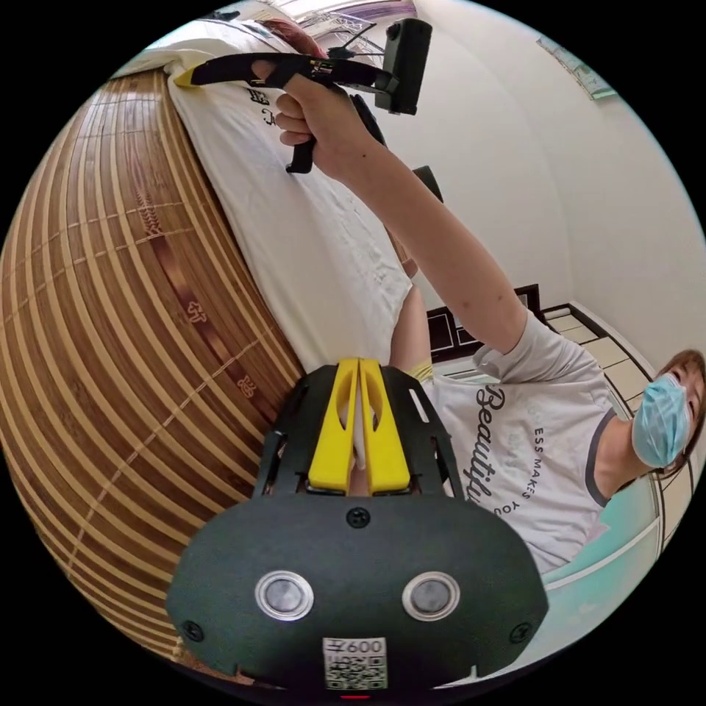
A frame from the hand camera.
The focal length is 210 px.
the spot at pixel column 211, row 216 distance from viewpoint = 10 centimetres
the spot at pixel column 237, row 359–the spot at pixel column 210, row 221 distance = 10 centimetres
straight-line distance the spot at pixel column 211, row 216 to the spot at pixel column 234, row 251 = 3 centimetres
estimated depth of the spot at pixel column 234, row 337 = 12 centimetres
